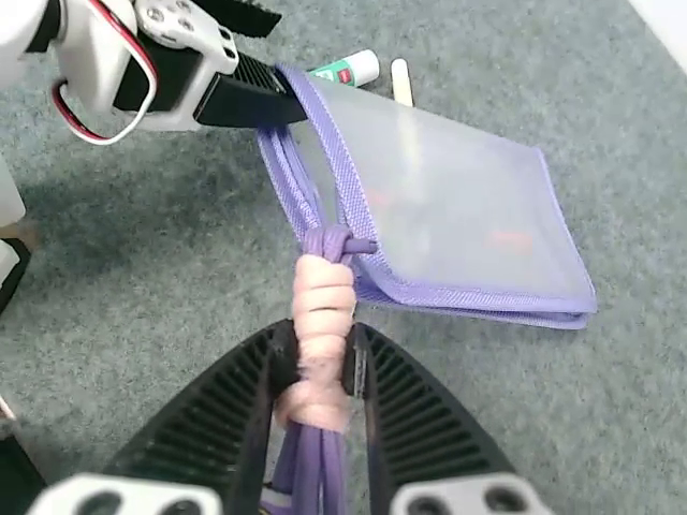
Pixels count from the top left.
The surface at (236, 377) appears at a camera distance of 10.5 centimetres.
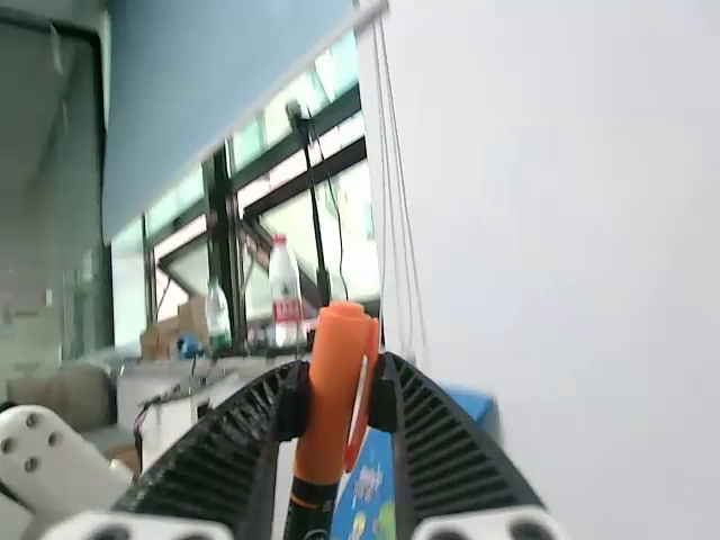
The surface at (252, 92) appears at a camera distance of 109.9 centimetres.
